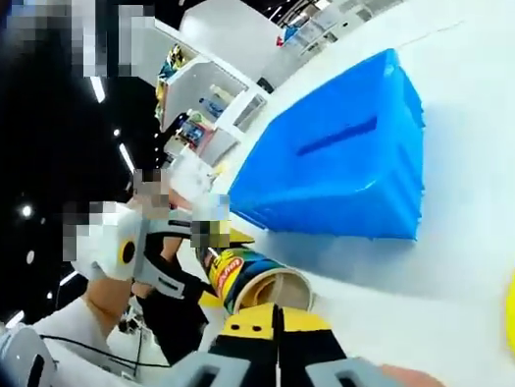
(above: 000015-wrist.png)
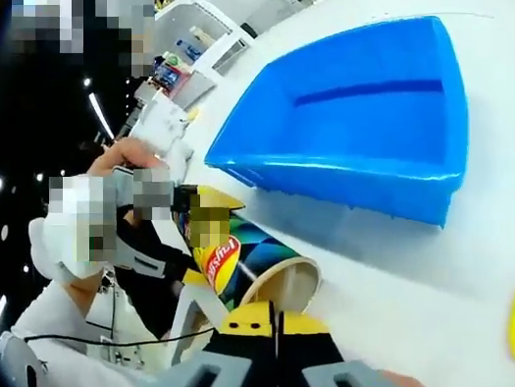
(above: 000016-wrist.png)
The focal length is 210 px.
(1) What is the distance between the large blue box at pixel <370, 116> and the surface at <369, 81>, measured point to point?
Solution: Straight line: 0.050 m.
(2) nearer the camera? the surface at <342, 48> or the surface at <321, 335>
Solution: It's the surface at <321, 335>.
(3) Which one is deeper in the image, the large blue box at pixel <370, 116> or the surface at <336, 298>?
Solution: I think the large blue box at pixel <370, 116>.
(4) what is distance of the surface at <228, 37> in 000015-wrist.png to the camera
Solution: It's 2.108 m away.
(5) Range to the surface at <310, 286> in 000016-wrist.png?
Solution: 0.141 m from the camera.
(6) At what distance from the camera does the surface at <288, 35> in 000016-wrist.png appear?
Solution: Close to 0.550 m.
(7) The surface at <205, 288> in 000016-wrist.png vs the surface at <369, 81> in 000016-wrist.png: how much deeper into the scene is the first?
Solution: 0.069 m.
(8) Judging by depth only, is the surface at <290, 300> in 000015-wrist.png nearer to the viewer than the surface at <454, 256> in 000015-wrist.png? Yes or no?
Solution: No.
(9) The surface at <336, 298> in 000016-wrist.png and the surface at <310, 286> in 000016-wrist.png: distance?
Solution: They're about 0.022 m apart.
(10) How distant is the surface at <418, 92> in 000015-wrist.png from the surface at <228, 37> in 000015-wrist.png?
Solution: approx 2.782 m
